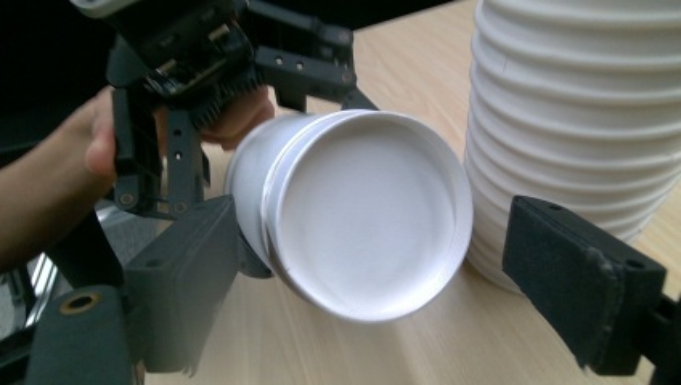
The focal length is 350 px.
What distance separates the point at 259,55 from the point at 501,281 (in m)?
0.171

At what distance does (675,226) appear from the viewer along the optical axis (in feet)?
0.678

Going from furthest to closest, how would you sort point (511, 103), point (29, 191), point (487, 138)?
point (29, 191) > point (487, 138) > point (511, 103)

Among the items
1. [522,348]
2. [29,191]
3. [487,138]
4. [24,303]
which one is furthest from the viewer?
[24,303]

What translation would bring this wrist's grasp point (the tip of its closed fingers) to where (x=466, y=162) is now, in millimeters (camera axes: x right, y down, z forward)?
(58, -22, 72)

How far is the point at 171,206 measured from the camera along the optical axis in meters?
0.143

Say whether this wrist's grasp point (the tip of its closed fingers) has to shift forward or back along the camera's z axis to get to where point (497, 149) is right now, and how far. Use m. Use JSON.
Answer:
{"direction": "forward", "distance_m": 0.035}

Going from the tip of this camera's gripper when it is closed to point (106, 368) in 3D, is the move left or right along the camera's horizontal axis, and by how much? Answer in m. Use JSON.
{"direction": "left", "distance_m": 0.041}

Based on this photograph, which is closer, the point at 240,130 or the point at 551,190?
the point at 551,190

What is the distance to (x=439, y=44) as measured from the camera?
0.422 m

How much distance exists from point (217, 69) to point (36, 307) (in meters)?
1.133

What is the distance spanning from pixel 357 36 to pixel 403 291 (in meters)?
0.452

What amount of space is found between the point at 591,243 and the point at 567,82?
62 millimetres

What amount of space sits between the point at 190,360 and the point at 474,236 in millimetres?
161

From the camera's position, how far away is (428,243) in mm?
105

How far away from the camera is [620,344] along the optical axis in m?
0.064

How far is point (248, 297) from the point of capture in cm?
21.9

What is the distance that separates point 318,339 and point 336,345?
0.42 inches

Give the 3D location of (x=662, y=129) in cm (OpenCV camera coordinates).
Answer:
(10.2, -2.0, 11.0)

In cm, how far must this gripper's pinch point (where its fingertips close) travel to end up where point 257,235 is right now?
3.7

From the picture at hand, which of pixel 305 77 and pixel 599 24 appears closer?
pixel 599 24

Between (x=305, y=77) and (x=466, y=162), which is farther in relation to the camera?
(x=466, y=162)

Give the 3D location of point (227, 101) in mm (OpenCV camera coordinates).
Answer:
(-58, -46, 180)

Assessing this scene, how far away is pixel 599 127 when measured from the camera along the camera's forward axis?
11.4cm

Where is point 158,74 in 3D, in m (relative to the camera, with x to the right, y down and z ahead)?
(-0.078, -0.050, 0.148)

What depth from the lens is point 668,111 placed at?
0.106 meters

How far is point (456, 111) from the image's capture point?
1.063 ft
